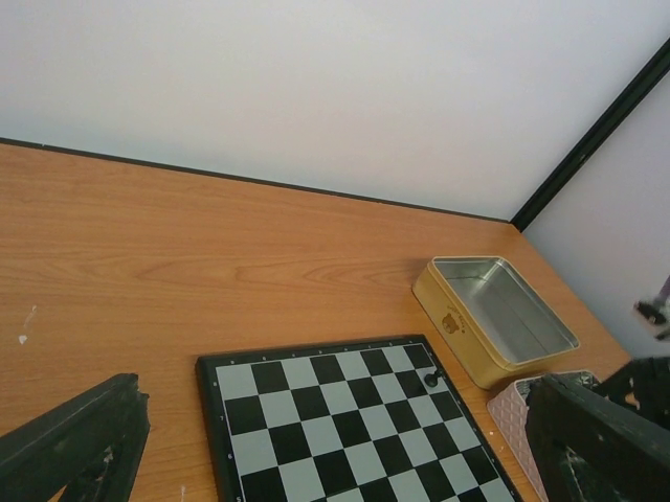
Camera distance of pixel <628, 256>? Roughly 79.6 centimeters.
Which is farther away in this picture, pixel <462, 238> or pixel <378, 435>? Pixel <462, 238>.
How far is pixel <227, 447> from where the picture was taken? Roughly 32.3 centimeters.
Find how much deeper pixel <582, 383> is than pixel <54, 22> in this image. Roughly 9.4 centimeters.
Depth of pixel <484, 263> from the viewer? Roughly 66.5 centimeters.
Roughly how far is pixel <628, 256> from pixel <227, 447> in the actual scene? Roughly 83.0 centimeters.
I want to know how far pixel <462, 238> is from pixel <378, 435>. Roughly 49.8 centimeters.
